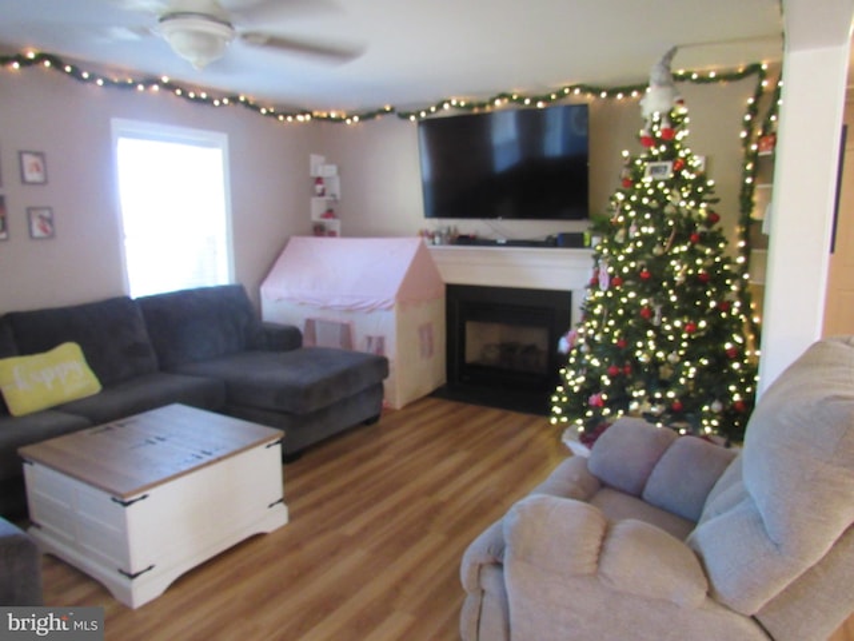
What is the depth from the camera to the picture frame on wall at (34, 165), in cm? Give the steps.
Opposite edges: (32, 151), (32, 185)
Real size parallel to the image plane ≈ 20.2 cm
Size in the image = 185 − 151 = 34 px
Focal length ≈ 620 px
Depth = focal length × real size ÷ size in the image = 620 × 20.2 ÷ 34 = 368.4 cm
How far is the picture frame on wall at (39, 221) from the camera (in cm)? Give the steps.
Opposite edges: (40, 206), (40, 239)
Real size parallel to the image plane ≈ 20.1 cm
Size in the image = 239 − 206 = 33 px
Depth = focal length × real size ÷ size in the image = 620 × 20.1 ÷ 33 = 377.6 cm
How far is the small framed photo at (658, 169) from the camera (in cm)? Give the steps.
Opposite edges: (644, 170), (672, 170)
Real size parallel to the image plane ≈ 15.5 cm
Size in the image = 672 − 644 = 28 px
Depth = focal length × real size ÷ size in the image = 620 × 15.5 ÷ 28 = 343.2 cm
